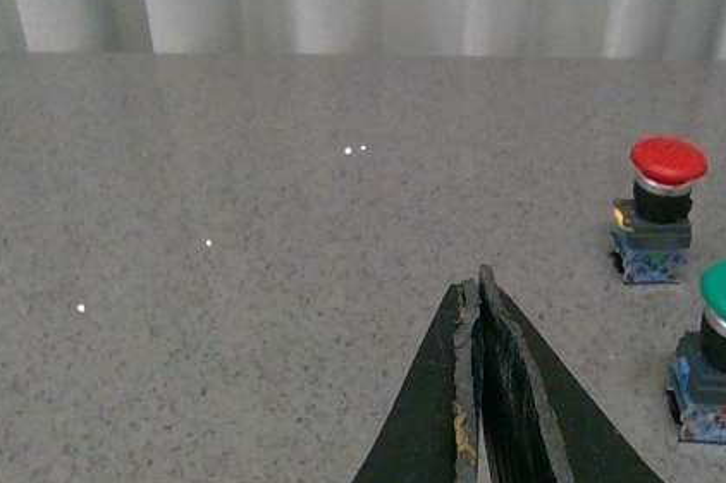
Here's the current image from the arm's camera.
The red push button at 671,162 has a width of 37 mm.
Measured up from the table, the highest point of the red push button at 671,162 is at 77 mm.
